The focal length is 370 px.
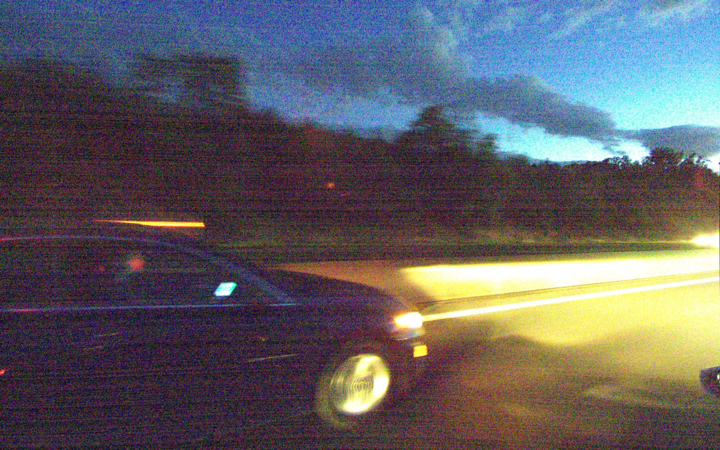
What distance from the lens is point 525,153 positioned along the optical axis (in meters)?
61.5

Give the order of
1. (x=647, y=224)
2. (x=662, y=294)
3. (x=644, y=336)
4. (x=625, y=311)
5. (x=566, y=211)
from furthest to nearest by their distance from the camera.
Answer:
(x=647, y=224), (x=566, y=211), (x=662, y=294), (x=625, y=311), (x=644, y=336)

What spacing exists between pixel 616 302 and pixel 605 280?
3838 millimetres

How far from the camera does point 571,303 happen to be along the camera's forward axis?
745 cm

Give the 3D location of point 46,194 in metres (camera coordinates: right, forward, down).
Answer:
(-20.50, 23.94, -2.10)

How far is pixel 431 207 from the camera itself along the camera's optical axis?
37814 millimetres

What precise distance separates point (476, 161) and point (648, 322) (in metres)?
36.4

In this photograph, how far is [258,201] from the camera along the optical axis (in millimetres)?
31448

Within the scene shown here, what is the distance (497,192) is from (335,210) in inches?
816

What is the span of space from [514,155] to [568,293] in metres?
60.4

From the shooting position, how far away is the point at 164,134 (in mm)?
25127

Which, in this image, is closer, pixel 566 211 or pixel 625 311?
pixel 625 311

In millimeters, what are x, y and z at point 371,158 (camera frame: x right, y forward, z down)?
(936, 38365, -6927)

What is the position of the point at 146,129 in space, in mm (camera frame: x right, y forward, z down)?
(-14427, 24563, -6287)

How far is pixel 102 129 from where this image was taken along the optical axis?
76.8ft

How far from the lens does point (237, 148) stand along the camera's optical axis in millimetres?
28797

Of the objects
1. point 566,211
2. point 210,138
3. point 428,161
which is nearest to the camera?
point 210,138

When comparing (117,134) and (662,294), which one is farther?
(117,134)

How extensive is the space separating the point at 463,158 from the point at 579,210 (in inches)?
904

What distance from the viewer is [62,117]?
24.1 m

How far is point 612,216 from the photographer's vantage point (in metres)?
55.3

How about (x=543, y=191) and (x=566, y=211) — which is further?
(x=543, y=191)

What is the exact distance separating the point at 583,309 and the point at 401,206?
2925 centimetres
